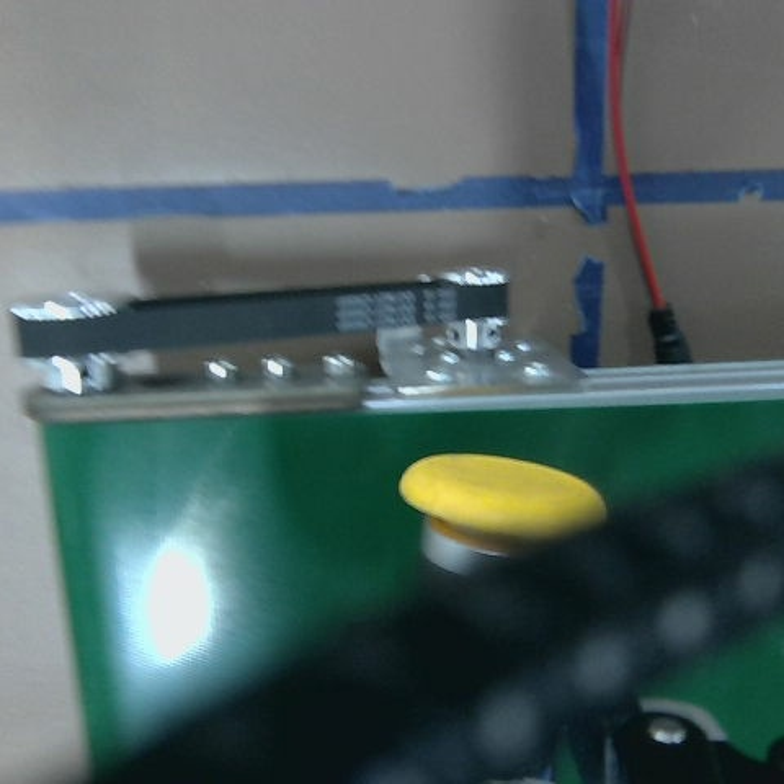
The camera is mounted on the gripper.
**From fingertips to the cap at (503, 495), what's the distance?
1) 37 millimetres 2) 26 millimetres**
1

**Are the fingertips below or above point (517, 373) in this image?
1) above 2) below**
2

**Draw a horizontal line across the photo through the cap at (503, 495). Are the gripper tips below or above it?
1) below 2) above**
1

